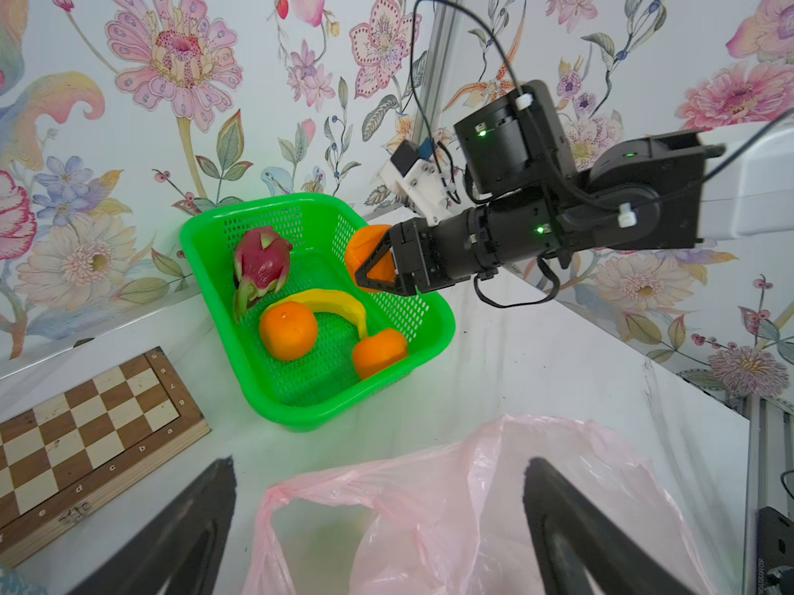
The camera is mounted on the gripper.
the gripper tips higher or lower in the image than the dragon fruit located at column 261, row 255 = lower
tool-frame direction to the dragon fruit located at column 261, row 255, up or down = down
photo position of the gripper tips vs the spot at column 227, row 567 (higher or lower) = higher
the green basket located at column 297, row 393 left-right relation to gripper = left
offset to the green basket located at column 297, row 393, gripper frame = 10.1 cm to the left, 21.2 cm down, 26.4 cm forward
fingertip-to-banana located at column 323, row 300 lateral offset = 8.0 cm to the left
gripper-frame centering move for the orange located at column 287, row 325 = 11.5 cm to the left, 14.4 cm down
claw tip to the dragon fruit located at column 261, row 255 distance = 44.0 cm
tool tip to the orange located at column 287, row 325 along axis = 30.6 cm
